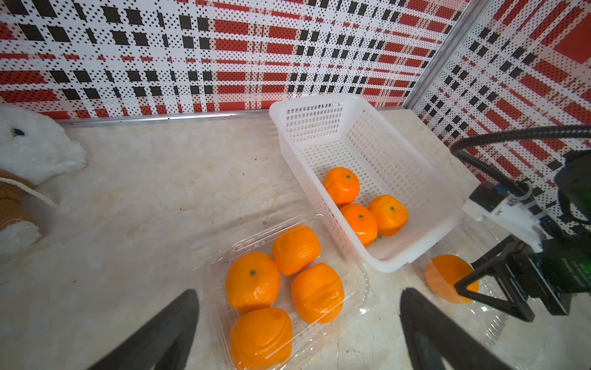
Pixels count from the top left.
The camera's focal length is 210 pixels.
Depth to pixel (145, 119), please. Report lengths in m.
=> 0.462
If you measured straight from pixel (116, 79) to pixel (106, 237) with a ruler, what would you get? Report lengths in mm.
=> 298
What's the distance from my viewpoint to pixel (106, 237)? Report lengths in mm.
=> 304
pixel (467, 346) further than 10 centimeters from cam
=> no
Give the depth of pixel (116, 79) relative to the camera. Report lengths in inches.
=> 16.2
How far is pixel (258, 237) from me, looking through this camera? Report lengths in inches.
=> 14.1
